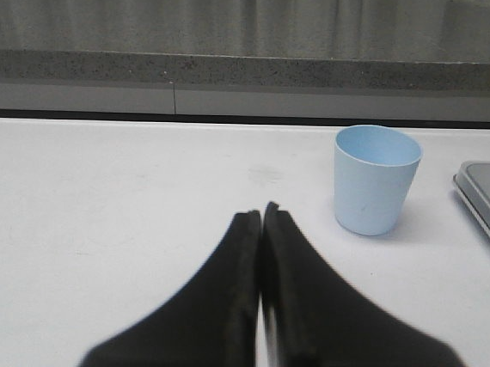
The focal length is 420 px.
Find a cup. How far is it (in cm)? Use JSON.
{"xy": [376, 179], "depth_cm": 34.8}
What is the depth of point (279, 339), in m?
0.08
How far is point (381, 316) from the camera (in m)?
0.07
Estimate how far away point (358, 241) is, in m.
0.38
